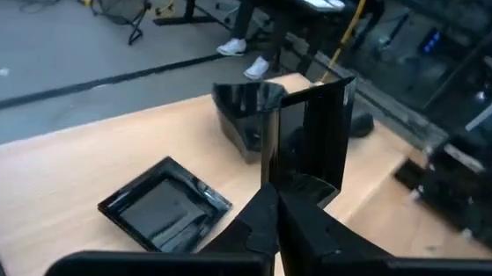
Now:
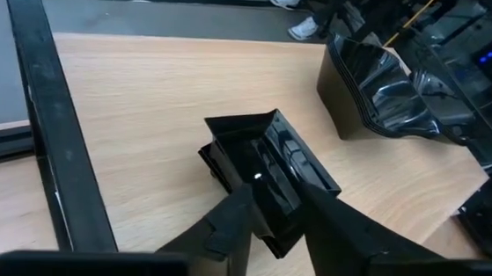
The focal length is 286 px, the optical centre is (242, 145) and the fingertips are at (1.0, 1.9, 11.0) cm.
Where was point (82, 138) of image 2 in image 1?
out of view
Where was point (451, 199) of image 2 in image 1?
[368, 183]
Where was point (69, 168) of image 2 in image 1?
out of view
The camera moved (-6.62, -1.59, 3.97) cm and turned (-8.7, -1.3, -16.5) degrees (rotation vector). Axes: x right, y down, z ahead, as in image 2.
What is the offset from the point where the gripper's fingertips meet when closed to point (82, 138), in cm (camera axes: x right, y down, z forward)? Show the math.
Match in image 1: out of view, so can't triangulate
Depth by eye: about 9.8 cm
Right of the camera = (x - centre x) * depth / focal length = (82 - 242) * 9.8 / 286 = -5.5 cm
Down from the camera = (y - centre y) * depth / focal length = (138 - 145) * 9.8 / 286 = -0.2 cm
Offset = (right, down, depth) - fingertips = (-5.5, -0.2, 9.8) - (1.0, 1.9, 11.0) = (-6.5, -2.1, -1.2) cm
Would closing now pinch that exact spot? no
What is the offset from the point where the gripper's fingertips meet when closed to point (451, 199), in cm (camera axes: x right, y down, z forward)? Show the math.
Match in image 1: (368, 183)
Lens distortion: small
With the camera's turn undone = (368, 183) rotated by (8.7, 1.3, 16.5) degrees = (364, 175)
Shift in x = 364 - 451 = -87 px
Pixels from centre = 364 - 242 = 122 px
Depth = (focal length * move right - pixels from centre * move ahead) / shift = (286 * (-6.62) - 122 * 3.97) / (-87) = (-1893.32 - 484.34) / (-87) = -2377.66 / (-87) = 27.3 cm
Right of the camera: about 20.2 cm
Down from the camera: about 5.1 cm
Offset = (right, down, depth) - fingertips = (20.2, 5.1, 27.3) - (1.0, 1.9, 11.0) = (19.2, 3.2, 16.3) cm
Would closing now pinch that exact spot? no
